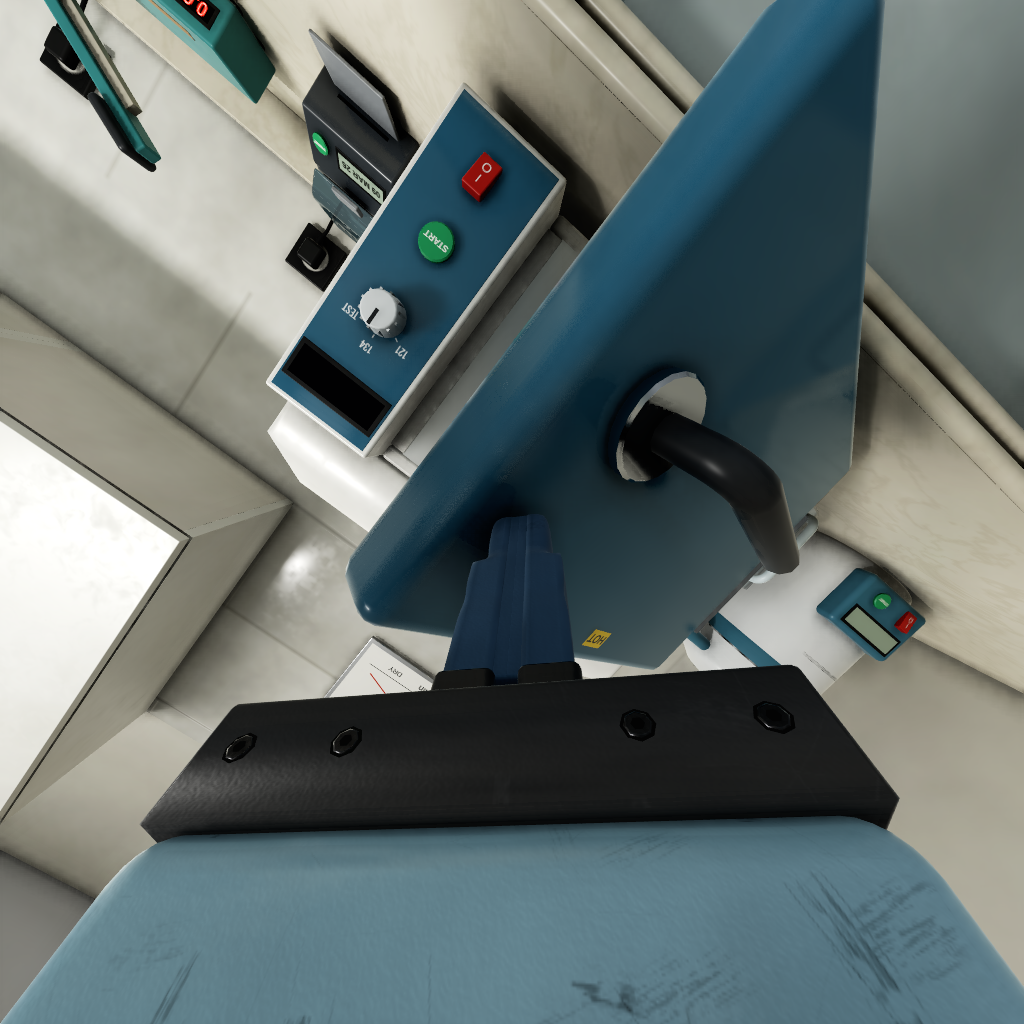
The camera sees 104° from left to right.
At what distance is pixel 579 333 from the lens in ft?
0.42

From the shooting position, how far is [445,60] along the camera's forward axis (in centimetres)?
31.4

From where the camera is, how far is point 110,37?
681 mm

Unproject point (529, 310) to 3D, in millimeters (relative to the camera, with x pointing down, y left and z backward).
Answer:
(-183, -16, -359)

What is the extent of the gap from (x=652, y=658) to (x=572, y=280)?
1.037 feet

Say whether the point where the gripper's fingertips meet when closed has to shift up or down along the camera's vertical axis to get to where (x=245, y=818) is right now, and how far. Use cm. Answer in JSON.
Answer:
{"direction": "down", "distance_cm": 2.6}

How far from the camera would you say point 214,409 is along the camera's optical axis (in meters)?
0.81

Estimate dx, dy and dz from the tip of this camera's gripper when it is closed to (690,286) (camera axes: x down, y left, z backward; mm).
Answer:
(-90, -55, 19)

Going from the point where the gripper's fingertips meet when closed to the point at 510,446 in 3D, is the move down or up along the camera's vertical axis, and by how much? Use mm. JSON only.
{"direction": "up", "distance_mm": 36}

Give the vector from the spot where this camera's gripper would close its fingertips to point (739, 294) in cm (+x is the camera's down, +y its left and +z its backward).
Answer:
(-9.5, -8.0, 0.4)

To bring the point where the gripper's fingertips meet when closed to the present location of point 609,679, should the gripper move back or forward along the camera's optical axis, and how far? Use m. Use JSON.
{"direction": "back", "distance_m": 0.090}

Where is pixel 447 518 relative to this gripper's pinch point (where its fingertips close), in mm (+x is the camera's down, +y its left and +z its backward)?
(-11, 28, 13)

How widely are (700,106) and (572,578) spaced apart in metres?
0.18

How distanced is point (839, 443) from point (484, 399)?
29.2 cm

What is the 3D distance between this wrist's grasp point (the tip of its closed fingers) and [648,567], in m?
0.12

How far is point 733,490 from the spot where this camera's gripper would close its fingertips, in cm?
7.6

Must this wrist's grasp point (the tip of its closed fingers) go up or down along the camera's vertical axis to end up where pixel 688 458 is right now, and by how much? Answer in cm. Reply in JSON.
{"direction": "up", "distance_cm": 3.3}

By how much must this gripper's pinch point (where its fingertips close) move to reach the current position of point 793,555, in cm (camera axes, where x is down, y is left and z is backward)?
(0.7, -12.9, -3.6)

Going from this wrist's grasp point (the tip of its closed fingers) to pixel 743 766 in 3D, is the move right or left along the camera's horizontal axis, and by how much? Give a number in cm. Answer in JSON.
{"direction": "right", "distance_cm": 2.3}

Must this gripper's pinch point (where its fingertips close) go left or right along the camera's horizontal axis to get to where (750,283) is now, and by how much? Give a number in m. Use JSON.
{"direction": "right", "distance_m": 0.084}
